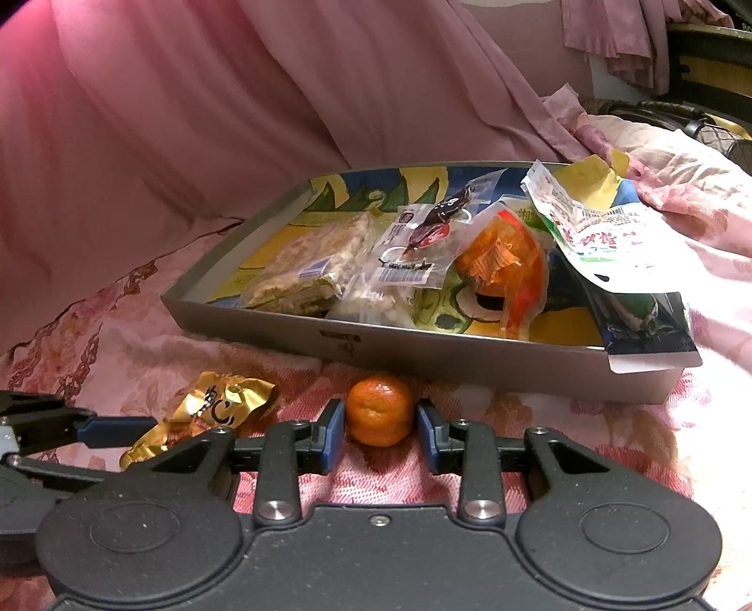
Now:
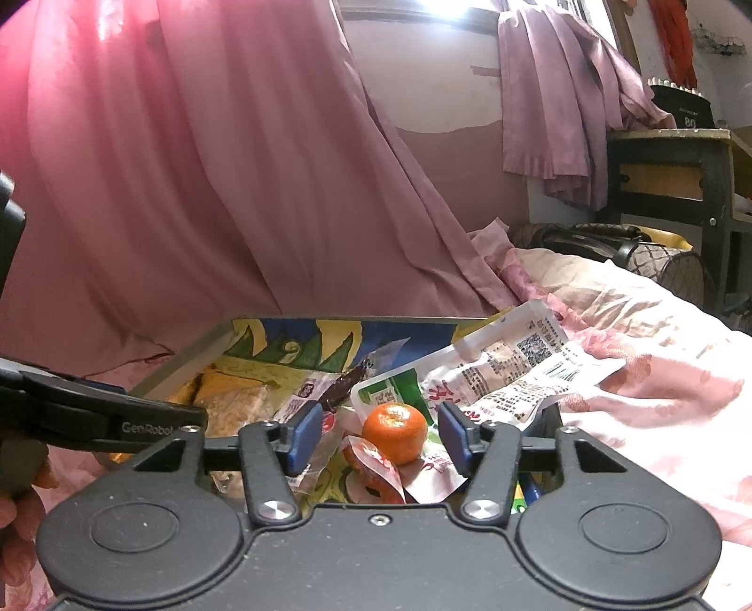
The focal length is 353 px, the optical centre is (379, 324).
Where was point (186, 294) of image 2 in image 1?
[254, 166]
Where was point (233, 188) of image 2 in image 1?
[296, 59]
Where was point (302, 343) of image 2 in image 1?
[386, 191]
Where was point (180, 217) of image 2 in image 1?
[241, 94]
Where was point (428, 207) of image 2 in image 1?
[498, 70]
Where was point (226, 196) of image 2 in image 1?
[289, 67]
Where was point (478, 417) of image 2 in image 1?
[590, 226]
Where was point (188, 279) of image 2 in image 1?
[255, 151]
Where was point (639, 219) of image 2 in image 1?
[701, 109]
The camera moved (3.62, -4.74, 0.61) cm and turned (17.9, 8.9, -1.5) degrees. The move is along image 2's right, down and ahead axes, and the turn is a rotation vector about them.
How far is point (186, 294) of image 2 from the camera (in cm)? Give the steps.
In image 1: (254, 166)
Lens distortion: too large to triangulate
Depth by eye ≈ 48.3 cm
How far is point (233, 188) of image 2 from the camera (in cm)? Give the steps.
In image 1: (296, 59)
Lens distortion: too large to triangulate
Depth by eye ≈ 45.0 cm
